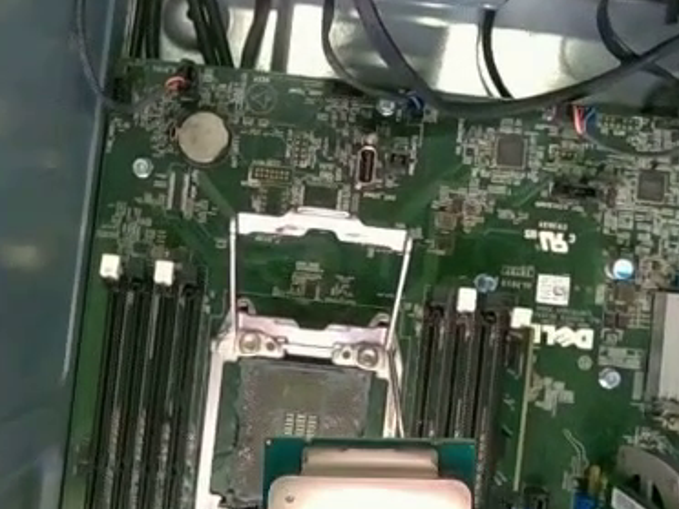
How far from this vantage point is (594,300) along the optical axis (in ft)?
0.96

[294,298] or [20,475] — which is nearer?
[20,475]

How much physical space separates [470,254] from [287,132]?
3.47 inches

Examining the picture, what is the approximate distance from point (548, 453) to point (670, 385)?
0.177 feet

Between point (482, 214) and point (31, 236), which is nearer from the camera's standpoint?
point (31, 236)

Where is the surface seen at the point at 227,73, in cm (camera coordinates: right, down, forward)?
(-4.5, -7.3, 29.0)

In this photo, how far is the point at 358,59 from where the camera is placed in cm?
30.4

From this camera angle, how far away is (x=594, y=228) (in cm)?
29.3

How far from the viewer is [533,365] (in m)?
0.29

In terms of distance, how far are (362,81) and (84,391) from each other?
168mm

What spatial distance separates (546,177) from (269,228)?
11.9 centimetres

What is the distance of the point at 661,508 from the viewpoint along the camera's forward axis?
23.7cm

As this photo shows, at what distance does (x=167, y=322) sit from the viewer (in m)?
0.29

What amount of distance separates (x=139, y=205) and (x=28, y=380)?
0.265 ft

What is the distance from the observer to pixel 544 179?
0.960 ft

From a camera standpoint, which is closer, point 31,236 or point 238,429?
point 31,236

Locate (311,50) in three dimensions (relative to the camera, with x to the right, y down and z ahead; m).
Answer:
(-0.012, -0.087, 0.305)

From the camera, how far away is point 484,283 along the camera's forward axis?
288mm

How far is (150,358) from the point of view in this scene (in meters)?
0.29

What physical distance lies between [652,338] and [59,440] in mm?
238

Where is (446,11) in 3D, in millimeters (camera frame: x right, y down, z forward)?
(45, -104, 306)
